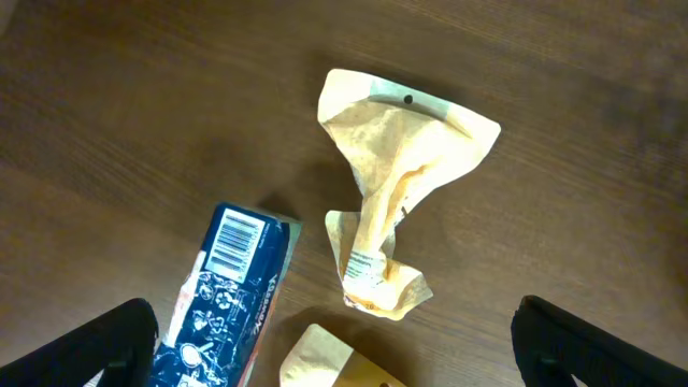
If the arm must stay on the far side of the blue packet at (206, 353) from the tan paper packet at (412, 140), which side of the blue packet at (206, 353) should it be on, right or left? Left.
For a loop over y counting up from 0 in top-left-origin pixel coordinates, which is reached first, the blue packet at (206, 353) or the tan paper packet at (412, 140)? The tan paper packet.
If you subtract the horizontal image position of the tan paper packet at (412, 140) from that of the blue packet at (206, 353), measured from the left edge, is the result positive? No.
